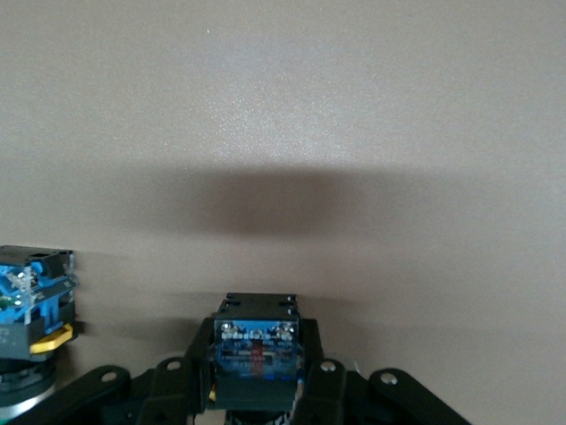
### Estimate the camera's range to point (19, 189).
15.5 cm

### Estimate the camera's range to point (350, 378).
11.6 cm

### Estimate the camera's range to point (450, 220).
15.0 cm

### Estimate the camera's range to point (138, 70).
14.6 cm

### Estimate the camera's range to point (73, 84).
14.8 cm

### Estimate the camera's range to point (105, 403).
10.0 cm

